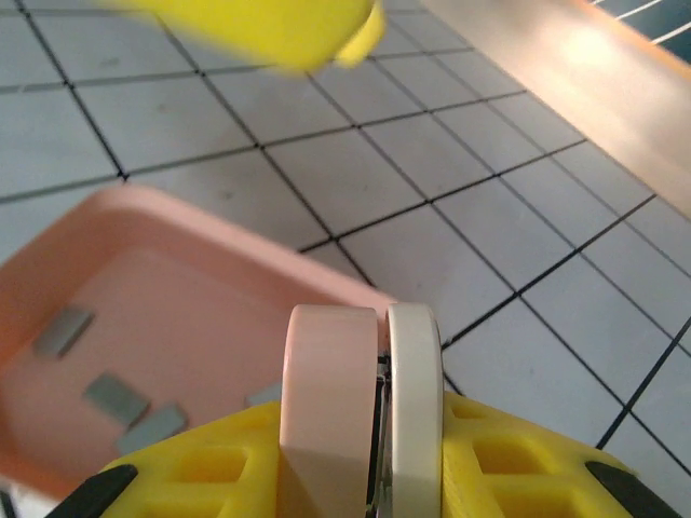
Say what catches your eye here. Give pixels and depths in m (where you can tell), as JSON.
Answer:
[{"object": "pink tray", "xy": [217, 216]}, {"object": "staples", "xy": [113, 398], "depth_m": 0.186}]

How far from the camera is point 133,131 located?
29.7 centimetres

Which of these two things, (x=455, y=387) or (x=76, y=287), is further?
(x=455, y=387)

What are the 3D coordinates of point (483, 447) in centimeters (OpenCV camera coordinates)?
(2.3, 3.0, 6.9)

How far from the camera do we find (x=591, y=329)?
0.313 metres

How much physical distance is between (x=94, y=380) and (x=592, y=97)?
567 mm

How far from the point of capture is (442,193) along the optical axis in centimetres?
36.0

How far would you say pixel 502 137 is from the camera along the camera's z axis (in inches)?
17.83

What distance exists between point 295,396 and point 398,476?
0.068 ft

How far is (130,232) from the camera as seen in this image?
0.226 meters

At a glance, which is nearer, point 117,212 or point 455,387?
point 117,212

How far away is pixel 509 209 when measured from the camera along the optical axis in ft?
1.231

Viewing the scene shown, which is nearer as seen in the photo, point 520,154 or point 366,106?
point 366,106

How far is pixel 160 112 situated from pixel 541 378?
32.6cm

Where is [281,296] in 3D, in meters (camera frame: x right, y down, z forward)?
(-0.035, 0.018, 0.236)

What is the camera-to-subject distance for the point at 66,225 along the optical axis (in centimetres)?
19.0

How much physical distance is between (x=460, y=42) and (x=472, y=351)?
0.485m

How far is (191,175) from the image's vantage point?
28.8cm
